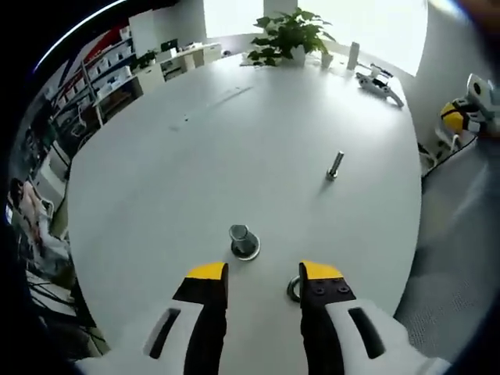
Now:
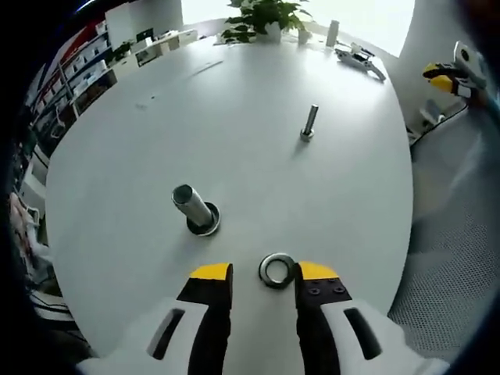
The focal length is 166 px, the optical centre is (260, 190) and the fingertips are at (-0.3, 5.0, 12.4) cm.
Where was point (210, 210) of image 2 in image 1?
[253, 241]
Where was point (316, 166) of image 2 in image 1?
[338, 202]
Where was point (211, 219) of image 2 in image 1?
[253, 247]
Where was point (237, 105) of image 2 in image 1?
[267, 136]
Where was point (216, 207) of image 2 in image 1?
[256, 238]
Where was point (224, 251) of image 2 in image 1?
[260, 274]
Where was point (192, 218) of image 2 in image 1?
[239, 246]
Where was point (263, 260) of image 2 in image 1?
[291, 280]
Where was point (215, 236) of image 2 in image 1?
[254, 260]
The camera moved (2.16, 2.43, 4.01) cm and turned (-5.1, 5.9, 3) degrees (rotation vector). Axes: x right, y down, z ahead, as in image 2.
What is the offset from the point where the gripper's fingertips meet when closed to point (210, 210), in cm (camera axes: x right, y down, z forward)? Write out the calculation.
In image 1: (253, 241)
Lens distortion: small
Corrected for the turn = (253, 241) rotated by (5.1, -5.9, -3) degrees = (238, 226)
Parallax in x = 238 − 210 = 28 px
Pixels from centre = 238 − 260 = -22 px
Depth = (focal length × move right − pixels from centre × move ahead) ÷ parallax = (166 × 2.16 − (-22) × 4.01) ÷ 28 = (358.56 − (-88.22)) ÷ 28 = 446.78 ÷ 28 = 16.0 cm
Right of the camera ≈ -5.0 cm
Down from the camera ≈ 2.0 cm
From the fingertips = (right, down, depth) − fingertips = (-5.0, 2.0, 16.0) − (-0.3, 5.0, 12.4) = (-4.7, -3.0, 3.6) cm
Between the fingers? no
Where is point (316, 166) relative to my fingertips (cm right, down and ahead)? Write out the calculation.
In image 1: (338, 202)
Lens distortion: too large to triangulate
Depth ≈ 20.7 cm
Right of the camera ≈ 7.4 cm
Down from the camera ≈ -3.3 cm
From the fingertips = (right, down, depth) − fingertips = (7.4, -3.3, 20.7) − (-0.3, 5.0, 12.4) = (7.7, -8.3, 8.3) cm
Between the fingers? no
